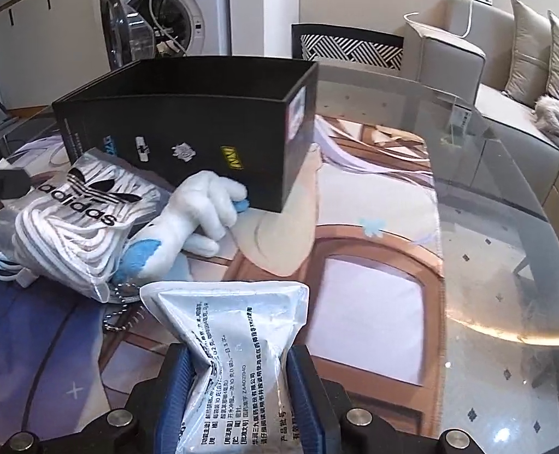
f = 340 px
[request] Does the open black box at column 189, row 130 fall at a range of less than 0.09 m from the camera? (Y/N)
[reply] N.
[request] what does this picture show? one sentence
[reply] A gripper holds a white printed packet over a table with a patterned mat, an open black box, a bag of white cord and a plush item.
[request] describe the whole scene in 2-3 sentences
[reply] A glass table is partly covered by a colorful printed mat, with an open black box, a clear adidas bag of white cord and a white and blue plush item on it. In front, a gripper holds a white sachet with dark printed text. A front-loading washing machine and a light-colored sofa with cushions are visible in the background.
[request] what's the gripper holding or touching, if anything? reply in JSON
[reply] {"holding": "white sachet with dark printed text"}
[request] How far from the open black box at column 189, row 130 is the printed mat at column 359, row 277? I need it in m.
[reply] Approximately 0.130 m.
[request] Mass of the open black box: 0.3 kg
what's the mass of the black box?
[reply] The black box has a mass of 0.3 kg.
